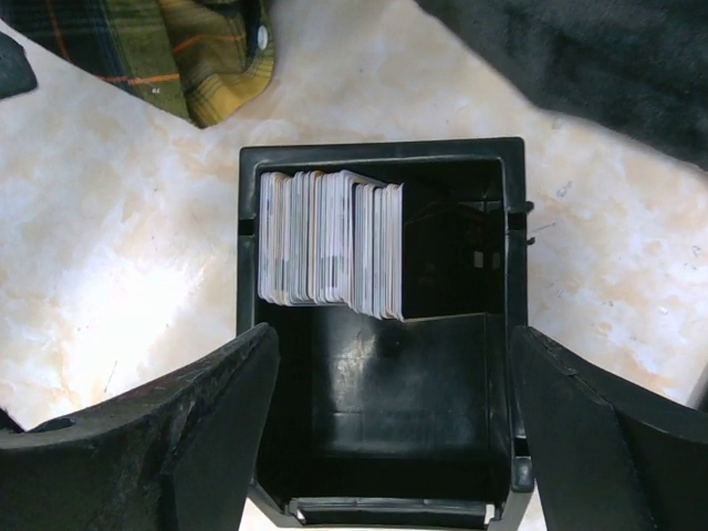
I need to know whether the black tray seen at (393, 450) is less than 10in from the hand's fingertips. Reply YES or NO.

YES

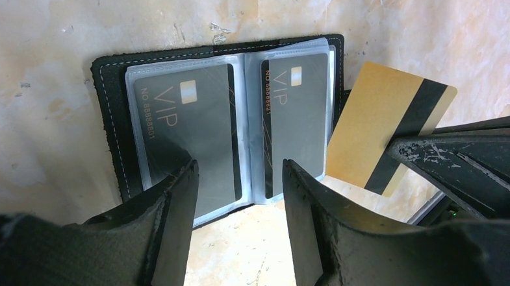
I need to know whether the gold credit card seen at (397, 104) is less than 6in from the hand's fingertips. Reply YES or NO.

YES

